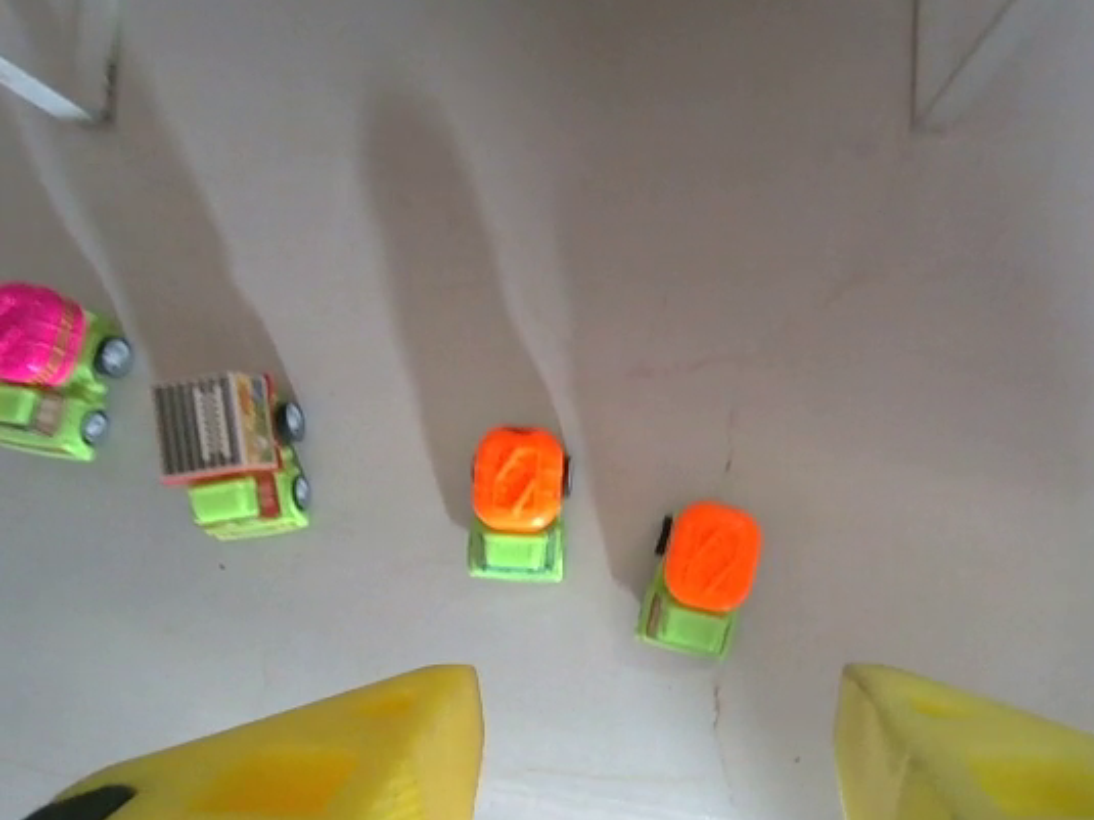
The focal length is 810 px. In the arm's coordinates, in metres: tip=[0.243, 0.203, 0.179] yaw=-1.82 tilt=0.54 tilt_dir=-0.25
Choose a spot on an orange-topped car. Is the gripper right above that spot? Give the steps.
Orange-topped car: pixel (710, 547)
Where the gripper would land: (658, 572)
Offset right in the picture ~ 0.015 m
Offset up in the picture ~ 0.008 m
Picture right, in the arm's axes = (cos(yaw), sin(yaw)) = (cos(-1.82), sin(-1.82)) = (-0.247, -0.969)
Picture up, in the arm's axes = (-sin(yaw), cos(yaw)) = (0.969, -0.247)
Move = offset right * picture right + offset up * picture up = 0.015 * (-0.247, -0.969) + 0.008 * (0.969, -0.247) = (0.004, -0.017) m
Target = tip + move = (0.243, 0.203) + (0.004, -0.017) = (0.247, 0.186) m
Length of the move = sqrt(0.004**2 + (-0.017)**2) = 0.017 m
Lined up (within 0.02 m)? 0.017 < 0.02, so yes
